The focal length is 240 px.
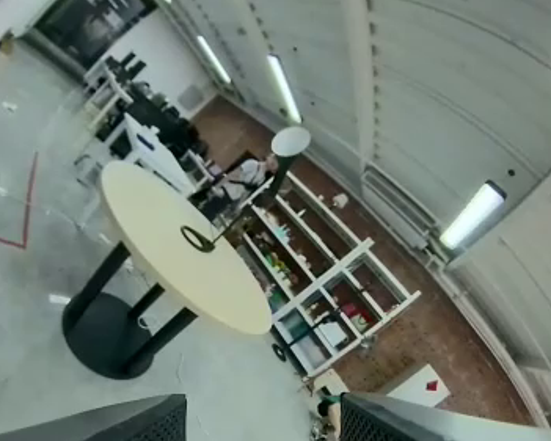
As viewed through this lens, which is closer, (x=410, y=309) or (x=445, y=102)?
(x=445, y=102)

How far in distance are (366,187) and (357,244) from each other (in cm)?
98.0

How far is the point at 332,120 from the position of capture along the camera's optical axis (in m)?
3.830

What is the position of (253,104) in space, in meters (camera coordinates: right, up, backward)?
(-0.501, 2.854, -5.764)

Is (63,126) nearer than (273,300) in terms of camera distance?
Yes

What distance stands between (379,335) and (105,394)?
3573mm

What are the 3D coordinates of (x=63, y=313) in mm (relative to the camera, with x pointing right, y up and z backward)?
(-1037, -391, -841)

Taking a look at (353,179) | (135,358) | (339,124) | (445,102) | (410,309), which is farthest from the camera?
(353,179)

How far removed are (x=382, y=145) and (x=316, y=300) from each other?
235.7 centimetres

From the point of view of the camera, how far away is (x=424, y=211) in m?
2.994

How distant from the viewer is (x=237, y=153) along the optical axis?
5.537 metres

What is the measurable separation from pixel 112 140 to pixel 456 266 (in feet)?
13.816

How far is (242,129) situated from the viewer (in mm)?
5867

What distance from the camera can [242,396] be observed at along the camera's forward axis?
4.824ft

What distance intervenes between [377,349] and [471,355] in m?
1.505

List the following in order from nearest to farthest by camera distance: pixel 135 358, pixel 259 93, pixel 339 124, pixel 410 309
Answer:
pixel 135 358
pixel 410 309
pixel 339 124
pixel 259 93

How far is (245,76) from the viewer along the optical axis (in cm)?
519.4

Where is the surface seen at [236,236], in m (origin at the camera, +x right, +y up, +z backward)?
(-0.662, -0.254, -3.989)

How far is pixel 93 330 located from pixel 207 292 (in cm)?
80.3

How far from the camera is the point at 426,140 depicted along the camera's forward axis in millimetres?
2351

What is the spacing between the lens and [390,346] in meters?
3.067

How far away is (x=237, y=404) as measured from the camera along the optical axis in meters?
1.355
